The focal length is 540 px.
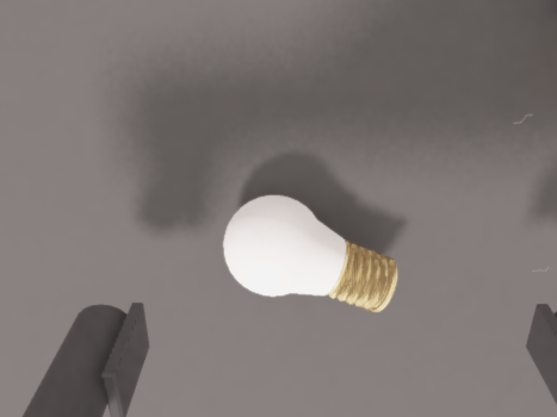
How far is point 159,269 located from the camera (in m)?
0.140

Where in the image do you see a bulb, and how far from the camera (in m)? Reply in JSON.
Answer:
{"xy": [303, 256], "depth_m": 0.114}

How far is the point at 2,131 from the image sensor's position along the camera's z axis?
121mm

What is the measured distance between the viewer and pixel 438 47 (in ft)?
0.369

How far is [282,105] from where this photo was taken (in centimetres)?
11.8

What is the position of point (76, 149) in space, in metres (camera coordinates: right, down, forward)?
(-0.045, -0.013, 0.123)

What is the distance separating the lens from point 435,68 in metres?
0.115

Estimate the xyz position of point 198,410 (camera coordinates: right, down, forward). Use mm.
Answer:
(-23, 60, 164)

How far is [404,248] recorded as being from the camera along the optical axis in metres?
0.137

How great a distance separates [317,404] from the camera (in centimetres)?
16.4

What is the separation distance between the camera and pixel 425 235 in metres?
0.135
